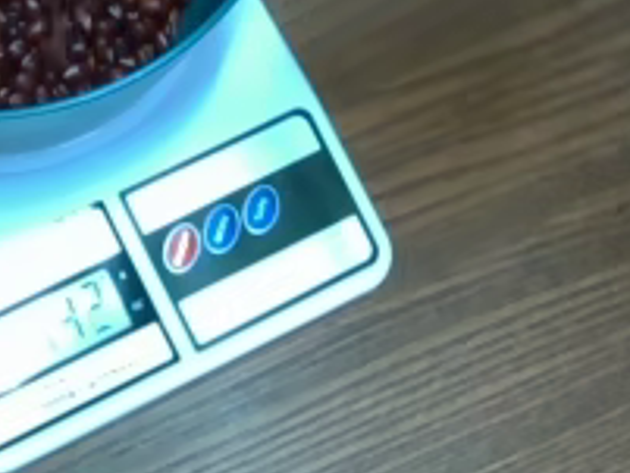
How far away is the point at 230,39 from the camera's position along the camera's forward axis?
33.5 cm

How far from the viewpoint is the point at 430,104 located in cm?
37.0

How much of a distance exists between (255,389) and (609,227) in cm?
13.6

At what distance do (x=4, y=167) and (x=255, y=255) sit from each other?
8.4 centimetres

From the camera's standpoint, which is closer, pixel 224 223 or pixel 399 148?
pixel 224 223

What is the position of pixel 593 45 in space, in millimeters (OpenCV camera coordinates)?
(97, -69, 390)

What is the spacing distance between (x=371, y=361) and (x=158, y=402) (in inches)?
2.80

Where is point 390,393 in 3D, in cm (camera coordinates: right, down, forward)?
(2.3, 5.1, 34.2)

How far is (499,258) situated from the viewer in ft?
1.19

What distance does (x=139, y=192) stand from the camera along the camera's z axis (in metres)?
0.32

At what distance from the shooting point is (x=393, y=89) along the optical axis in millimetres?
369

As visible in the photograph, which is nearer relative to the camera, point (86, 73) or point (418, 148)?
point (86, 73)

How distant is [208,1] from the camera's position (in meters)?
0.29

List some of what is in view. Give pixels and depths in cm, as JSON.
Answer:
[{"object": "scale", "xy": [148, 267], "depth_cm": 31.5}]

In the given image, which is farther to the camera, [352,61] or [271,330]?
[352,61]

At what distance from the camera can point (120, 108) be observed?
0.953 ft

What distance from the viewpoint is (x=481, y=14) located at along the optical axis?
1.258 feet

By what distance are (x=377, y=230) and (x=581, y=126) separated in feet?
0.30
